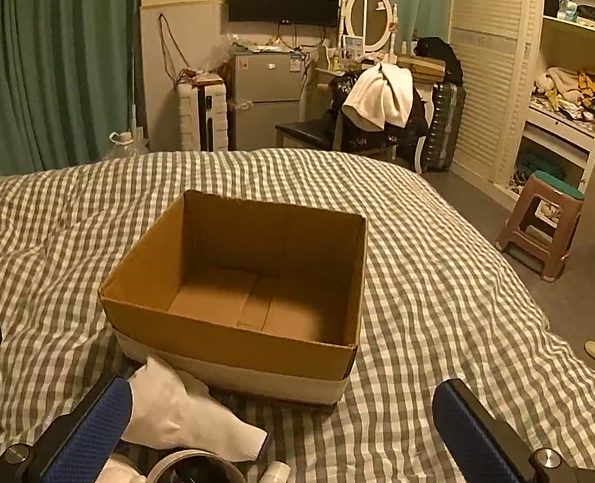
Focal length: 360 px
Q: Pixel [68, 463] — depth? Reply in plain English.
A: Pixel [68, 463] has a depth from the camera of 0.2 ft.
Q: How far is pixel [341, 340] located from pixel [254, 53]? Reply in plain English.
A: Going straight from pixel [341, 340] to pixel [254, 53] covers 6.4 ft.
Q: Camera-to-pixel [483, 133] range? Reply in plain English.
A: The camera sees pixel [483, 133] at a depth of 7.8 ft.
